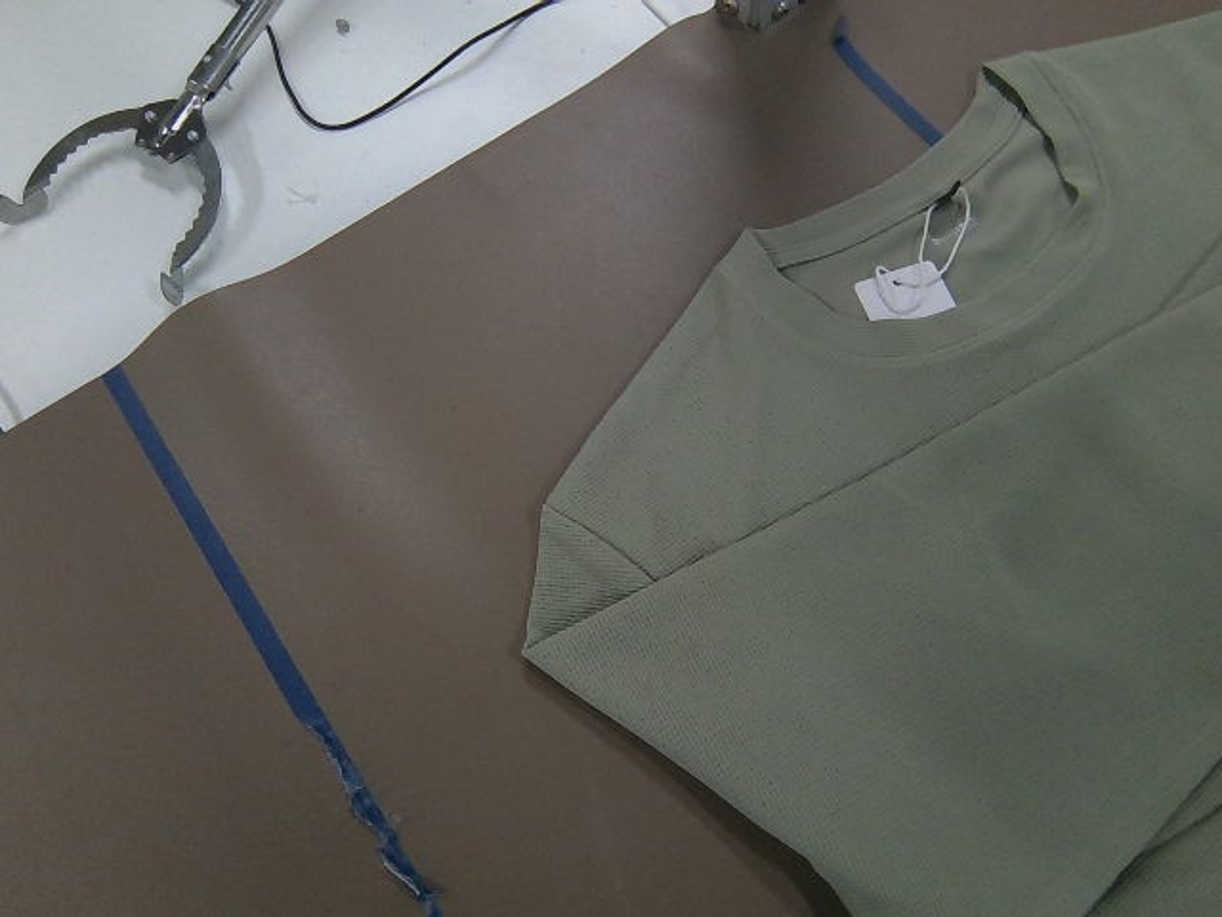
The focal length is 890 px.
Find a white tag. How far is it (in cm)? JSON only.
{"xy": [902, 297], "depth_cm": 41.9}
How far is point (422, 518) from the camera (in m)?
0.389
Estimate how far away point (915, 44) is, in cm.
47.2
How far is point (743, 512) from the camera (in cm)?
38.4
